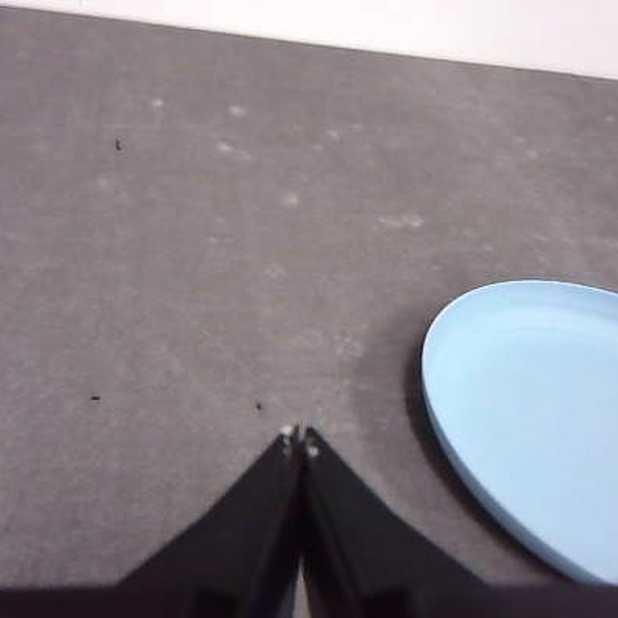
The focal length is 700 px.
Q: Left/right offset of the plate near (615, 433) with respect to the end effector?
[A] 0.153 metres to the left
[B] 0.153 metres to the right
A: B
Q: Along the line the hand is pointing, how far ahead of the fingertips does the plate near (615, 433) lie?
[A] 0.196 metres
[B] 0.403 metres
A: A
